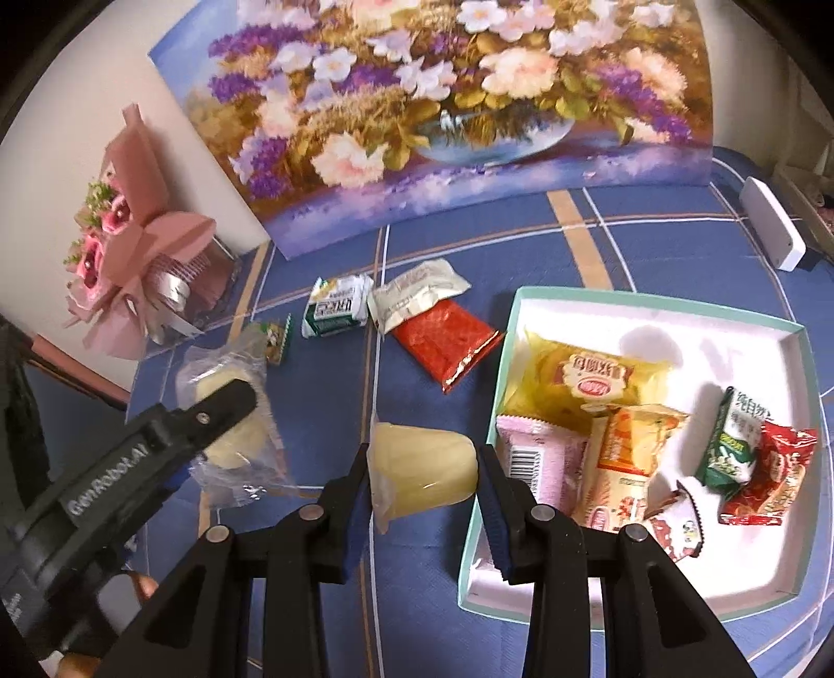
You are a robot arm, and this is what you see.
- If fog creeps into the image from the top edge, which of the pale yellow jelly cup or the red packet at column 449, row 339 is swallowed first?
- the red packet
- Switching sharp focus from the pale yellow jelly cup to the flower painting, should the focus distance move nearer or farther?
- farther
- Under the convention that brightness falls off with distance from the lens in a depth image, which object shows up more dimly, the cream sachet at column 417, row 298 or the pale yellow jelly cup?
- the cream sachet
